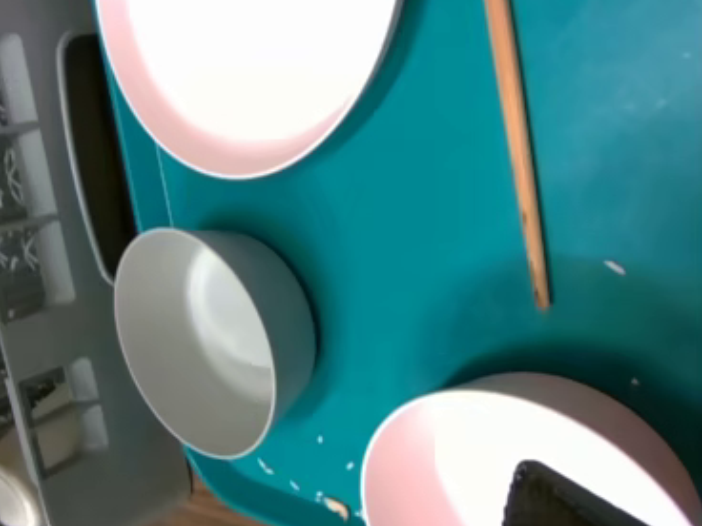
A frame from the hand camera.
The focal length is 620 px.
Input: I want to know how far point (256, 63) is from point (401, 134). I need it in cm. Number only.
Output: 8.1
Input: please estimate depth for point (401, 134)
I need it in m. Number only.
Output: 0.258
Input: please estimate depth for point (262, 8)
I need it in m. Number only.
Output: 0.276
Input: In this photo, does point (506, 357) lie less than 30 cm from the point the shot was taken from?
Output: Yes
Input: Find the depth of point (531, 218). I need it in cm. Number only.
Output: 23.4
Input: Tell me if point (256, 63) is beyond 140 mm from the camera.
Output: Yes
